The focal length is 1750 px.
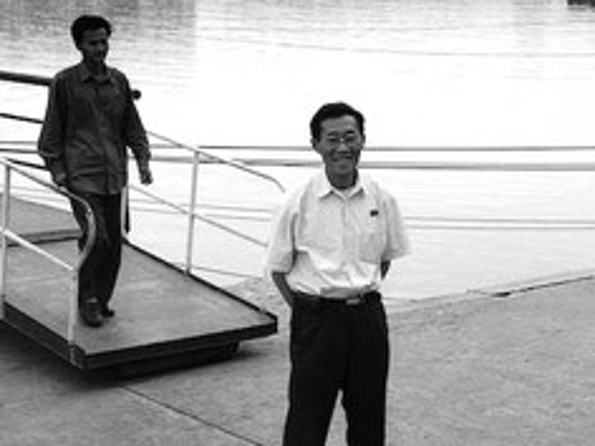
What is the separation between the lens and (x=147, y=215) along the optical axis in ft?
82.4

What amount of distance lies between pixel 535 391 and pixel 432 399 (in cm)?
54

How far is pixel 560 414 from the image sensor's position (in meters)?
8.50

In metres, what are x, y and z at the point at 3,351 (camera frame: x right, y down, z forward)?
(-1.57, 0.70, 9.87)

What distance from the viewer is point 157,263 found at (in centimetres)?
1086

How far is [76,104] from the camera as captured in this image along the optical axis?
29.5 feet

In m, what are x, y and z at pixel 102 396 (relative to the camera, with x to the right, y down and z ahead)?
(-0.95, 0.86, 8.91)

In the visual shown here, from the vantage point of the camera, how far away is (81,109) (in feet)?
29.6

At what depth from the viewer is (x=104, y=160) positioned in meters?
9.07

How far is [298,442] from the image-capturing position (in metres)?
6.46

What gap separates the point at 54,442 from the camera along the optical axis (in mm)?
8217

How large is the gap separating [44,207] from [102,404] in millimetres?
3820

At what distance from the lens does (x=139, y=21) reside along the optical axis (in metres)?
71.6

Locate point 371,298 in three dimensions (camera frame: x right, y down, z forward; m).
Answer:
(0.28, 0.28, 6.45)
